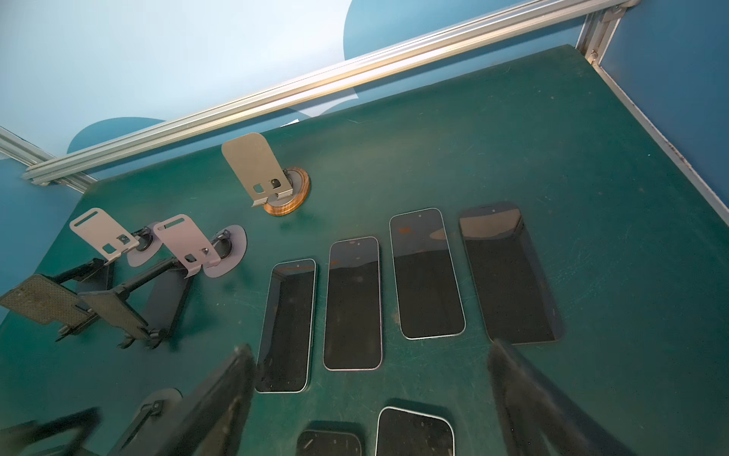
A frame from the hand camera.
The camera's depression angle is 57°.
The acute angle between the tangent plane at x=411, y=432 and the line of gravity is 89°.
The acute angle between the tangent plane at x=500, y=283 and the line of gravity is 89°.
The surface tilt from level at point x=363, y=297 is 0°.
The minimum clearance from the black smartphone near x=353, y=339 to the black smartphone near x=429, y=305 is 17 millimetres.
